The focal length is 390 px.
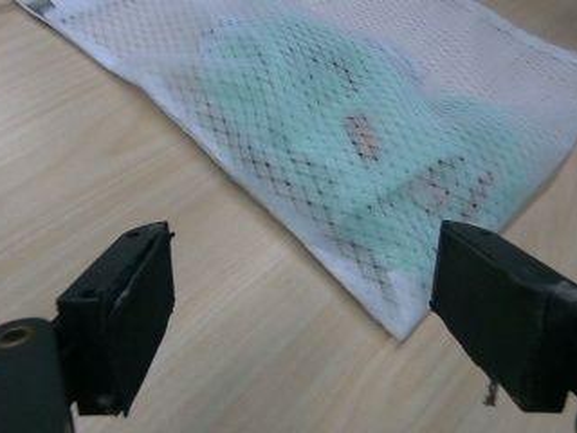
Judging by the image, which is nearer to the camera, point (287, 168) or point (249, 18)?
point (287, 168)

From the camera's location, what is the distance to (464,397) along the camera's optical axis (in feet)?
0.521

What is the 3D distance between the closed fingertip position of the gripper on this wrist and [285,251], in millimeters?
71

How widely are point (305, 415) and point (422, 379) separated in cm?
5.1

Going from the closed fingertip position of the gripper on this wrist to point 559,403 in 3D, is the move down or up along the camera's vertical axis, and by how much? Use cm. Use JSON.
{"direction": "down", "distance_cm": 2.5}

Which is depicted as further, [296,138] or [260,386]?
[296,138]

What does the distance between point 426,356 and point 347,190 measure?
3.14 inches

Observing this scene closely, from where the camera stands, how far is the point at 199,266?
0.174 m

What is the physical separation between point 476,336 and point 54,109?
0.231 meters

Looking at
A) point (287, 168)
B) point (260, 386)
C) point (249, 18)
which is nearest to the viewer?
point (260, 386)

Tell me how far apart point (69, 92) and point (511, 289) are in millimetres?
241

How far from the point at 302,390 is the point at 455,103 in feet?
0.629

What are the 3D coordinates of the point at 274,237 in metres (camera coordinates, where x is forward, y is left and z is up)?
(0.188, 0.007, -0.010)

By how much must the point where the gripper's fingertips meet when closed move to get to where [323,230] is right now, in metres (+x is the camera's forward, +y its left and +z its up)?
(0.070, -0.011, 0.001)

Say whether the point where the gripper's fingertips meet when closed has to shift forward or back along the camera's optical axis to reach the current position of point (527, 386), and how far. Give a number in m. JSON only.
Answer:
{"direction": "back", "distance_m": 0.045}

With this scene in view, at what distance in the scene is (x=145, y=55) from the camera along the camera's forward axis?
236 millimetres

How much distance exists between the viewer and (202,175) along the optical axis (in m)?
0.202

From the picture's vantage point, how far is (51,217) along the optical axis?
17.6cm

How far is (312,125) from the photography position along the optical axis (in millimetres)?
207

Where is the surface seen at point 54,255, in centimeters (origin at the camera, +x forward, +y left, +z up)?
(16.6, 10.2, -1.7)

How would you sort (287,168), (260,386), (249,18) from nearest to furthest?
1. (260,386)
2. (287,168)
3. (249,18)

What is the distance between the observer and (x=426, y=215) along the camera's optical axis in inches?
7.46

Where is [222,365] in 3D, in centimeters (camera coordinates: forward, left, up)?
(15.2, 2.6, -5.8)

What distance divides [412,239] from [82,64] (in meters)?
0.221

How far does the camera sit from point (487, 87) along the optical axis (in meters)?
0.275

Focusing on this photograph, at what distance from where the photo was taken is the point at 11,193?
0.590 feet

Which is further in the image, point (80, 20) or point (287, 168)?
point (80, 20)
